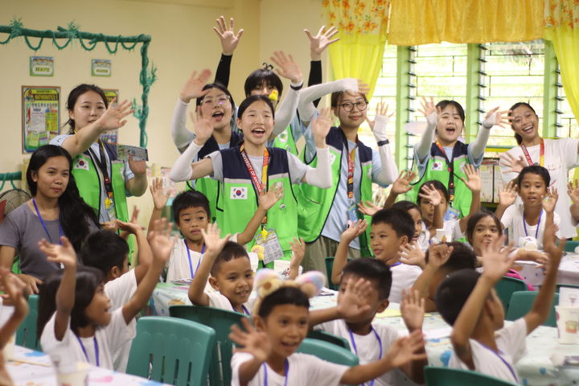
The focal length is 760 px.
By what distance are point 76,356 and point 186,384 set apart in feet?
1.29

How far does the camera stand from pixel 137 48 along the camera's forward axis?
841 cm

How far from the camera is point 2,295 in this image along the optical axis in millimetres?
3121

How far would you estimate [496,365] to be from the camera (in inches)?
94.5

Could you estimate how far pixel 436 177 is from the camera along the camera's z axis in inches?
232

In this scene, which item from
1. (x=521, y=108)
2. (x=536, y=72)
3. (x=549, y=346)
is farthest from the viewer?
(x=536, y=72)

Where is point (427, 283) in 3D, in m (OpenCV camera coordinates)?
(0.58, 0.38, 3.21)

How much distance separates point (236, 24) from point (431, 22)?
89.9 inches

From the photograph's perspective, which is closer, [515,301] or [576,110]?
[515,301]

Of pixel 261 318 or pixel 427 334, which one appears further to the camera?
pixel 427 334

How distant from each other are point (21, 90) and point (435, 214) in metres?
4.57

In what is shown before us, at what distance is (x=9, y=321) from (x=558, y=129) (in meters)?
6.72

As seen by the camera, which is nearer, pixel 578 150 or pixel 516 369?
pixel 516 369

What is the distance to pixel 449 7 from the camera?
7.82 metres

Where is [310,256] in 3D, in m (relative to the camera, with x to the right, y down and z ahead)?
(0.15, 0.44, 5.21)

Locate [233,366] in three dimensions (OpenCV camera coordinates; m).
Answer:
(-0.17, 0.53, 2.30)

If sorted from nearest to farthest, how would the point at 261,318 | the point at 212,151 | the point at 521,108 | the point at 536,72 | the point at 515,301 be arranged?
the point at 261,318 < the point at 515,301 < the point at 212,151 < the point at 521,108 < the point at 536,72

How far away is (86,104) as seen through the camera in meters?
4.55

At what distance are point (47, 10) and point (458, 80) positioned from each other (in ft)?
14.4

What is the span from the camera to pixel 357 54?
27.2 ft

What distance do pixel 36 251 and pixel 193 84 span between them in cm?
149

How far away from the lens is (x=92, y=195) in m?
4.51

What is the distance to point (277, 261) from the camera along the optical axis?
4.17m
